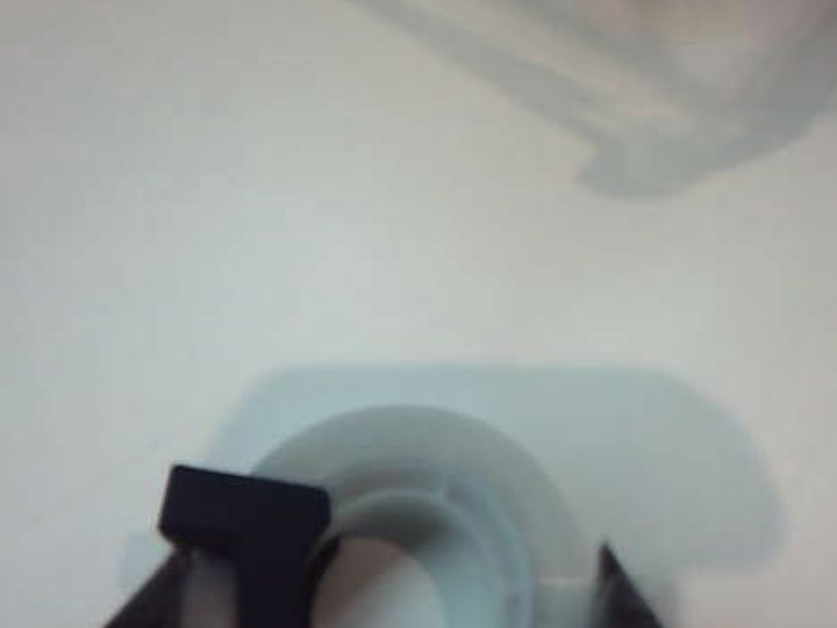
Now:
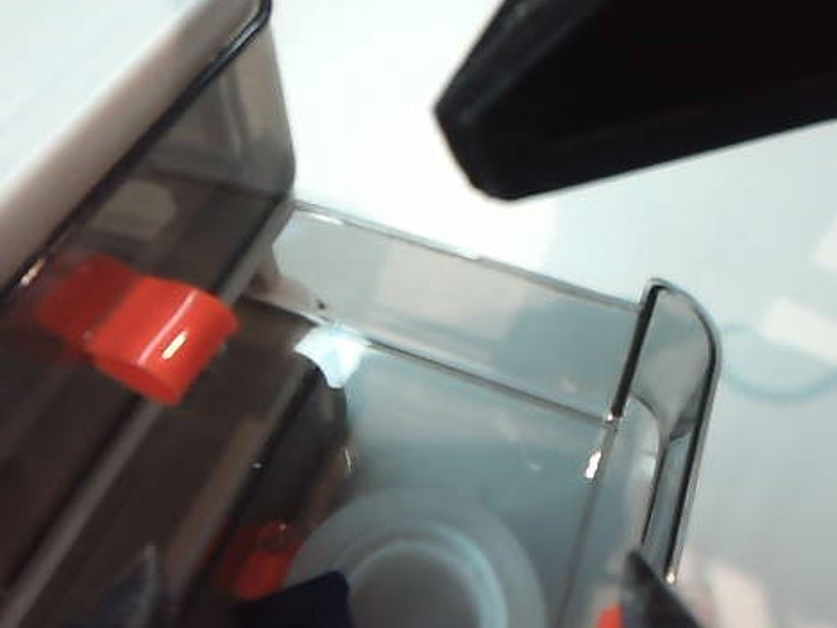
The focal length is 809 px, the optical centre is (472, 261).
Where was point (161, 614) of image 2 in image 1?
on the gripper
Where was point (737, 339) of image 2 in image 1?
out of view
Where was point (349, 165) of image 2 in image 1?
out of view
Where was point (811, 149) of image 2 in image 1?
out of view
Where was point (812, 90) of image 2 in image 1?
moved
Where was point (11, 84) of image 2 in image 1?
out of view
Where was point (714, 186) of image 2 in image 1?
out of view
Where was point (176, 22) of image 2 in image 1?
out of view
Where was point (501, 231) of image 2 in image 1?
out of view
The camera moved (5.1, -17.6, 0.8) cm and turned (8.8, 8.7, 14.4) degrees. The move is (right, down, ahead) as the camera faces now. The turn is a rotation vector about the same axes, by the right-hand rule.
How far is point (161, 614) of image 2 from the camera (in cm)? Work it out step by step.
Same point in image 1: it moves with the camera, so can't triangulate
Depth by eye ≈ 9.4 cm
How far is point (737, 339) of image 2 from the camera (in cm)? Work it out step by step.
Same point in image 1: out of view, so can't triangulate
Depth by eye ≈ 27.5 cm
